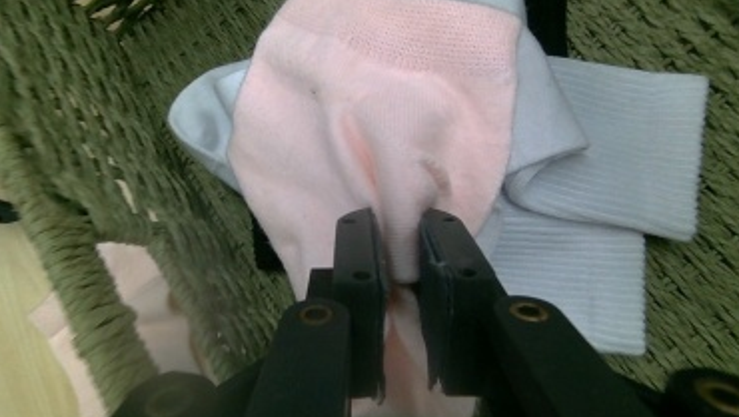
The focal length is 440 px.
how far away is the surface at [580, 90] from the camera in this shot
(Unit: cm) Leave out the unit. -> 18.6
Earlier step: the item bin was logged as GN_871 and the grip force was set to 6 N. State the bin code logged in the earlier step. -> GN_871
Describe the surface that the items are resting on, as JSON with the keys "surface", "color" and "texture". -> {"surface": "basket", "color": "green", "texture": "woven"}
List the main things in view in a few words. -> Pink and light blue socks, woven green basket, black gripper
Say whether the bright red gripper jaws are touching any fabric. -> They are touching fabric, but the jaws are black, not red.
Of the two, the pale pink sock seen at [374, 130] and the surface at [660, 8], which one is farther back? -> surface at [660, 8]
